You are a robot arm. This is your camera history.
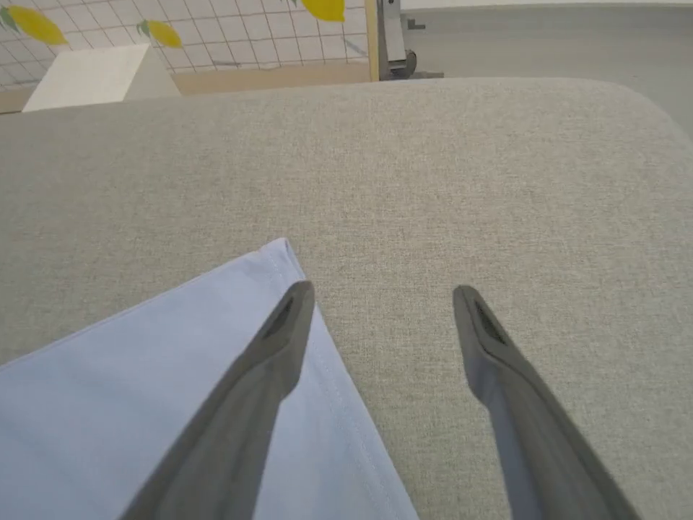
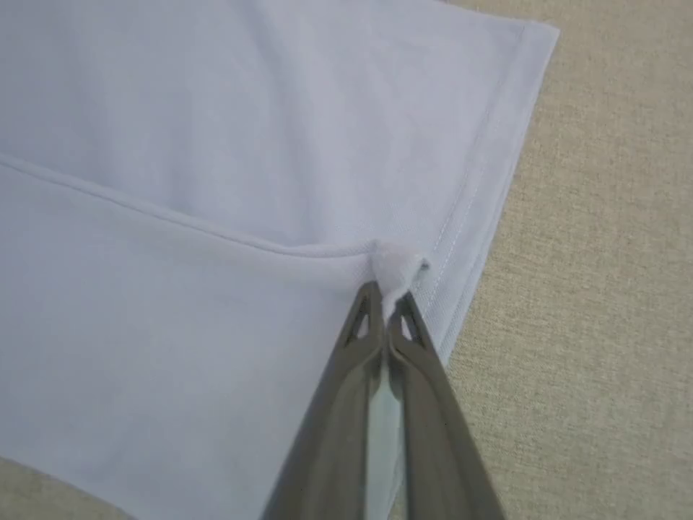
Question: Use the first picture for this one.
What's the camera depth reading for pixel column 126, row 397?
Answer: About 0.200 m

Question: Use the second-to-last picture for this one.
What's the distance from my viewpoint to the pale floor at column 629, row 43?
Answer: About 0.794 m

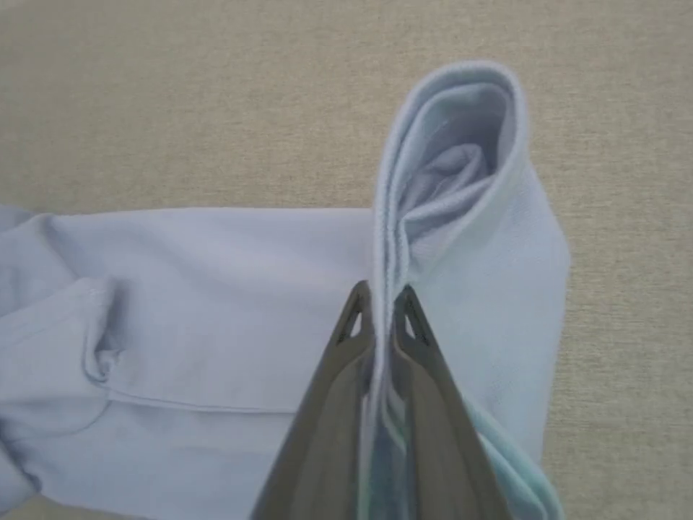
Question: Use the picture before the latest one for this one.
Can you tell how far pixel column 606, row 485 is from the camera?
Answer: About 0.130 m

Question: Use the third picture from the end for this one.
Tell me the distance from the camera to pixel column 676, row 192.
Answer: About 0.240 m

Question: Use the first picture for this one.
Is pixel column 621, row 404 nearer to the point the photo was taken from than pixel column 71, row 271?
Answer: Yes

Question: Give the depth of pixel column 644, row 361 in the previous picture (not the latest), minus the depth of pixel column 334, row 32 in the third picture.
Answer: -0.087 m

